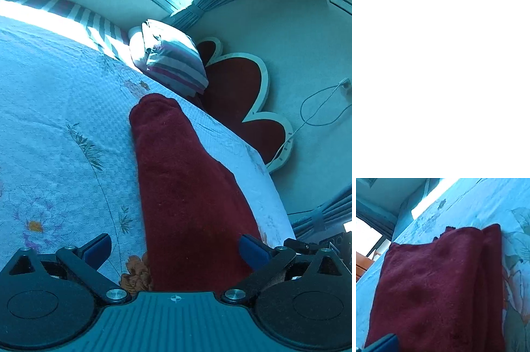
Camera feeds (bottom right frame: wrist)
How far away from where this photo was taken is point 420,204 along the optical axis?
1.623m

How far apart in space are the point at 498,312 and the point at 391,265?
190mm

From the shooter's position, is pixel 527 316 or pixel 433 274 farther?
pixel 433 274

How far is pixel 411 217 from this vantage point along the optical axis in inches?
64.35

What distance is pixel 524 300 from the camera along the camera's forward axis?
0.192 meters

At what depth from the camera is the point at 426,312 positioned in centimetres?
20.4

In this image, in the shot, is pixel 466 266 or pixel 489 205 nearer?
pixel 466 266

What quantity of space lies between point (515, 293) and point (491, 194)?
19.3cm

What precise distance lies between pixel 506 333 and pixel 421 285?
0.106m

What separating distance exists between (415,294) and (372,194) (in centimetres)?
207.4

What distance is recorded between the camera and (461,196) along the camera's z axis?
1.420ft

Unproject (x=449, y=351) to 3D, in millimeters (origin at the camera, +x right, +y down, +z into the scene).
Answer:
(4, 63, 157)

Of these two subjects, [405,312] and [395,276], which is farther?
[395,276]

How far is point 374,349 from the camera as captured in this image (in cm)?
10.9

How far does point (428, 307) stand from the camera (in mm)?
212

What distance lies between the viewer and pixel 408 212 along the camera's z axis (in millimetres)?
1769

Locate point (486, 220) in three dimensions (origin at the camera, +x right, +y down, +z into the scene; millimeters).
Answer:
(60, -64, 312)

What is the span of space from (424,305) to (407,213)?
5.446 feet

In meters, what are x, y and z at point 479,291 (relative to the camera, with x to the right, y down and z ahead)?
(0.034, 0.025, 0.208)

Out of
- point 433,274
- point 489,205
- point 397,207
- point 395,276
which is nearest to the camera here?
point 433,274

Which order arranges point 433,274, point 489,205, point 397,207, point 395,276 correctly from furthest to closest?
point 397,207 > point 489,205 > point 395,276 > point 433,274

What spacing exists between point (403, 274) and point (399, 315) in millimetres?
65

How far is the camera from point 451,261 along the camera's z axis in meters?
0.241
